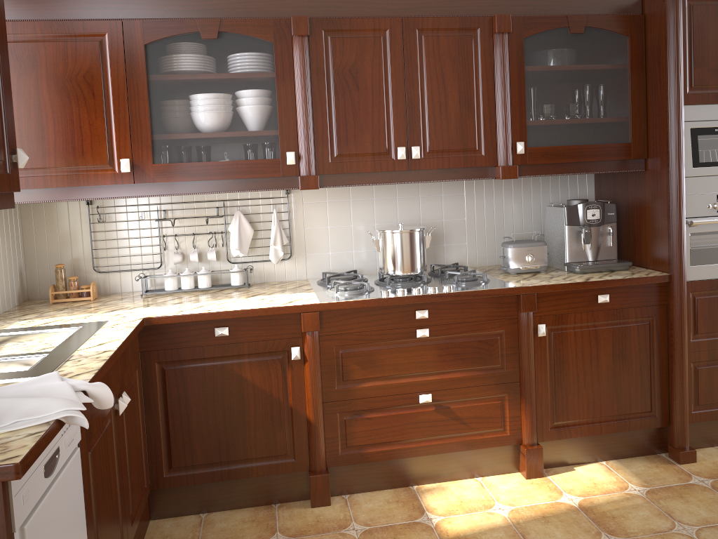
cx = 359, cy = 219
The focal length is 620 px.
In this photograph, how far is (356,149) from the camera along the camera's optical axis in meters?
2.56

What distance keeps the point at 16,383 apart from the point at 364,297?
51.5 inches

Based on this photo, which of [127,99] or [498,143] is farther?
[498,143]

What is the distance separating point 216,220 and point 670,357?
2.12 meters

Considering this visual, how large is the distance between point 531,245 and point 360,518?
1362mm

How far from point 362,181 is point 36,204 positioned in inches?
58.8

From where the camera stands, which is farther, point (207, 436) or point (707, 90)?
point (707, 90)

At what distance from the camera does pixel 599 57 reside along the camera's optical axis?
107 inches

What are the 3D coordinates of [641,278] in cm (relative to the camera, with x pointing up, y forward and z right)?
(-25, 262, 120)

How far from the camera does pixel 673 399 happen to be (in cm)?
267

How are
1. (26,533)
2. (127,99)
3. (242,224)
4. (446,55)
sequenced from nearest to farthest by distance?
(26,533)
(127,99)
(446,55)
(242,224)

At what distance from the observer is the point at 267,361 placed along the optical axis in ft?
7.97

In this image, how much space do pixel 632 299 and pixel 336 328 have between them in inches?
50.5

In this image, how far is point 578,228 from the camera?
2.84 metres

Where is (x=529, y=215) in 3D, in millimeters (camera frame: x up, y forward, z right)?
(21, 3180, 876)

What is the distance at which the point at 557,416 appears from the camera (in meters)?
2.64

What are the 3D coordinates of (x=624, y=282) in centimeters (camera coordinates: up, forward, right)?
(-26, 261, 112)

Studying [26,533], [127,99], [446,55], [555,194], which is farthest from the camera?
[555,194]

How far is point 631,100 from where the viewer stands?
108 inches

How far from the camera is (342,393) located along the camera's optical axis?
248 cm

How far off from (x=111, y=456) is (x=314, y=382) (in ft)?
2.69

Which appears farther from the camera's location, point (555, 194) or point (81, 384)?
point (555, 194)

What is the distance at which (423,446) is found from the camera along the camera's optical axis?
8.37 feet
